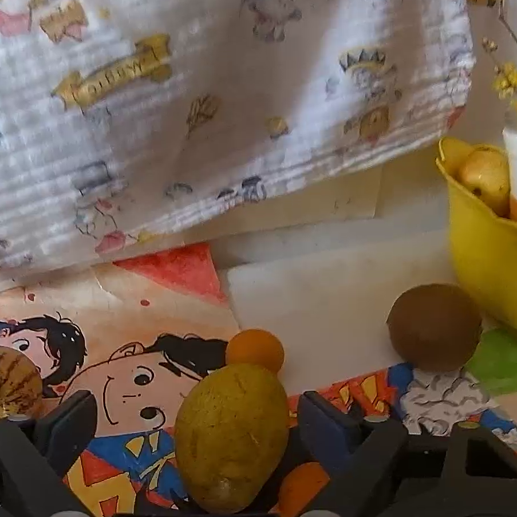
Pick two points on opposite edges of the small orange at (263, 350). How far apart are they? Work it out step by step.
Physical span ≈ 3.4 cm
Edge pixels: (228, 344), (284, 354)
Span in the image = √((284 - 228)² + (354 - 344)²) = 57 px
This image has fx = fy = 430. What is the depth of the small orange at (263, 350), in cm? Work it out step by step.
Depth = focal length · physical span / span in the image = 430 · 3.4 / 57 = 25.6 cm
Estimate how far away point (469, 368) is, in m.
0.235
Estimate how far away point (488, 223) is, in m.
0.221
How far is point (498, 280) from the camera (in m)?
0.233
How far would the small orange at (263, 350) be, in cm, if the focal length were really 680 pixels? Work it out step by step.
Depth = focal length · physical span / span in the image = 680 · 3.4 / 57 = 40.6 cm
